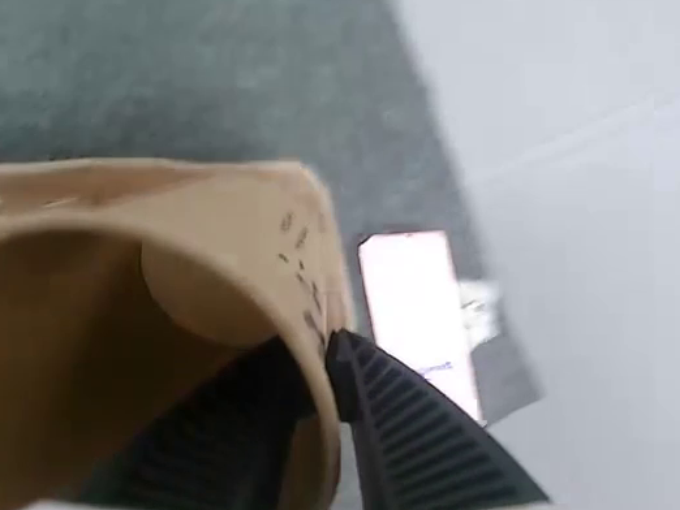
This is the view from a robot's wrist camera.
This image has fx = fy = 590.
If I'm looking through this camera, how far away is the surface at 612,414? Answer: 0.560 meters
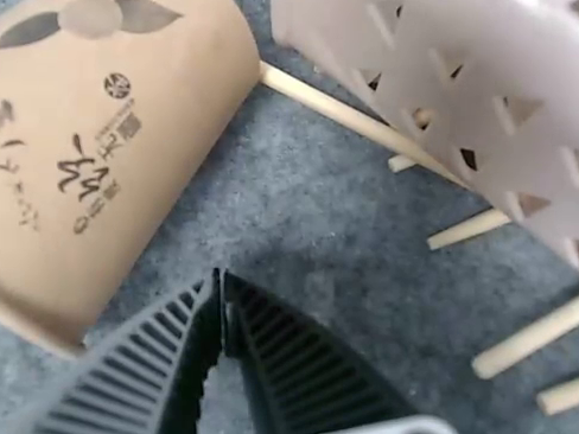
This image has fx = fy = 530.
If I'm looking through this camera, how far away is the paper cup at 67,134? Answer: 0.104 meters
